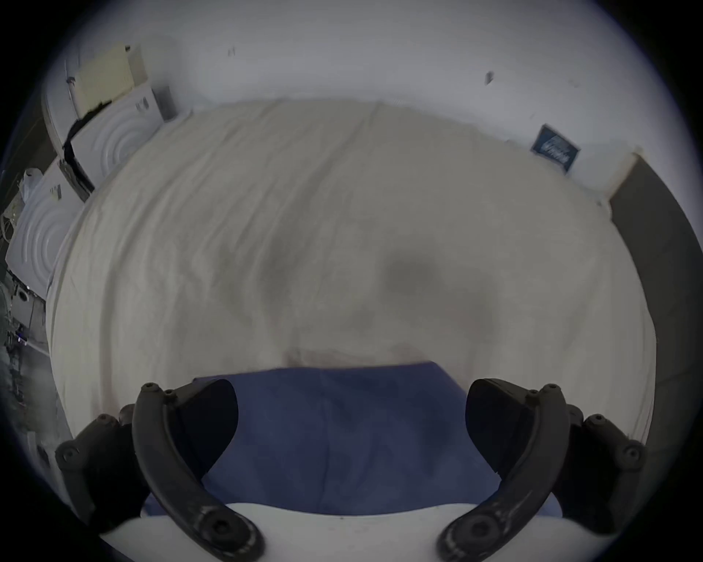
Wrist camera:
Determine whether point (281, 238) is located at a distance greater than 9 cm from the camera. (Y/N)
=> Y
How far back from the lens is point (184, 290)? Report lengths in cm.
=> 15 cm
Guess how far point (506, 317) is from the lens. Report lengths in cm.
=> 13 cm
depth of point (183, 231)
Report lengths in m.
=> 0.18 m
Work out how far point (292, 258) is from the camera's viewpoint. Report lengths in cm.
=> 16 cm
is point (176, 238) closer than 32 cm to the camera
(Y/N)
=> Y
